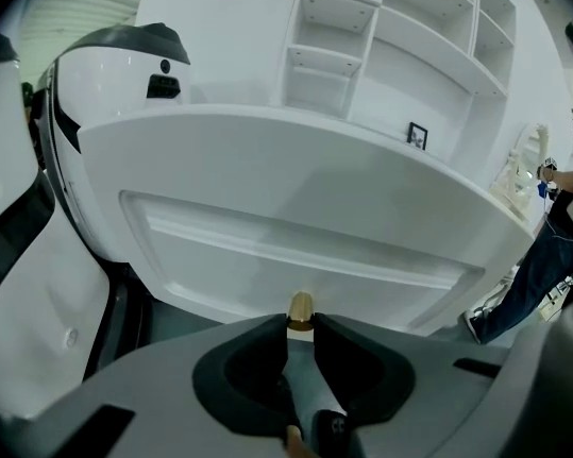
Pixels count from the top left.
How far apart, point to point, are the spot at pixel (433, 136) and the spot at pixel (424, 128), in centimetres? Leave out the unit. 7.6
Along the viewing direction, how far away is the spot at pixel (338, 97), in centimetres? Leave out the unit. 65.2
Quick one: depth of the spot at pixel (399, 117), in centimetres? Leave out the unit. 63.4
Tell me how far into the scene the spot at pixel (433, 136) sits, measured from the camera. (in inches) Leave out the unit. 24.9
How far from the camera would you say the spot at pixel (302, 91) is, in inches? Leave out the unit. 26.1
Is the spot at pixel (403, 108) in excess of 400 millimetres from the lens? Yes.
